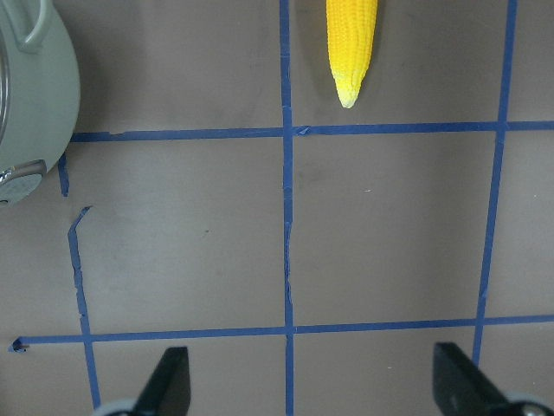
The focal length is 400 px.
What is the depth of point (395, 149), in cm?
44.2
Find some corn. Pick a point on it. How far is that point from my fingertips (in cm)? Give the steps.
Where the fingertips would meet: pixel (309, 355), depth ≈ 16.0 cm
Corn: pixel (351, 17), depth ≈ 36.7 cm
Forward = object depth - fingertip depth = 36.7 - 16.0 = 20.7 cm
Right of the fingertips ≈ 5.2 cm
Down from the fingertips ≈ -23.2 cm
Total distance = √(forward² + right² + down²) = √(20.7² + 5.2² + (-23.2)²) = 31.5 cm
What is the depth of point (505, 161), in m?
0.450
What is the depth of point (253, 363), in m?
0.500
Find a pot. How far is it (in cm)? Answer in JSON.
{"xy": [39, 71], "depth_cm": 31.7}
